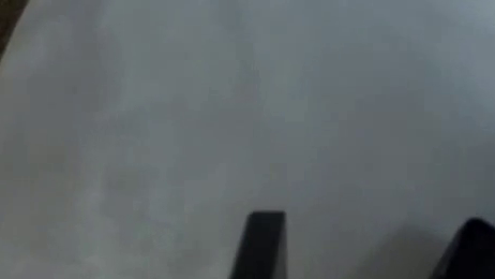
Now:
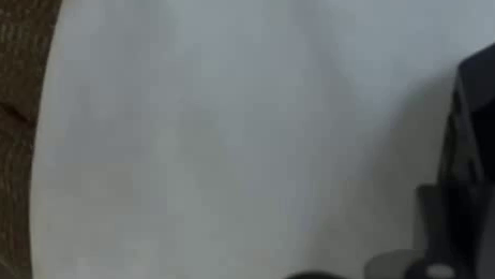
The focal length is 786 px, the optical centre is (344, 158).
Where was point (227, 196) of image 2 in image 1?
[142, 260]
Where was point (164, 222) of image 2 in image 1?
[78, 273]
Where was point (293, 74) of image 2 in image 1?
[224, 153]
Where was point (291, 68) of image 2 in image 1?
[224, 147]
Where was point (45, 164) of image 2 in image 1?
out of view
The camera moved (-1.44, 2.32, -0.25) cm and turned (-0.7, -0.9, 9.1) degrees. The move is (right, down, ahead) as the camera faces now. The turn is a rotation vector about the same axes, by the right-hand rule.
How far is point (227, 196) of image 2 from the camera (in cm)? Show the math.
Match in image 1: (142, 260)
Lens distortion: small
With the camera's turn undone = (142, 260) rotated by (0.7, 0.9, -9.1) degrees = (173, 279)
Shift in y = 279 − 196 = 83 px
Pixels from centre = 279 − 158 = 121 px
Depth = (focal length × move down − pixels from centre × move ahead) ÷ shift = (786 × 2.32 − 121 × (-0.25)) ÷ 83 = (1823.52 − (-30.25)) ÷ 83 = 1853.77 ÷ 83 = 22.3 cm
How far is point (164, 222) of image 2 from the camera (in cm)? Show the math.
Match in image 1: (78, 273)
Lens distortion: small
With the camera's turn undone = (78, 273) rotated by (0.7, 0.9, -9.1) degrees = (113, 302)
Shift in y = 302 − 222 = 80 px
Pixels from centre = 302 − 158 = 144 px
Depth = (focal length × move down − pixels from centre × move ahead) ÷ shift = (786 × 2.32 − 144 × (-0.25)) ÷ 80 = (1823.52 − (-36)) ÷ 80 = 1859.52 ÷ 80 = 23.2 cm
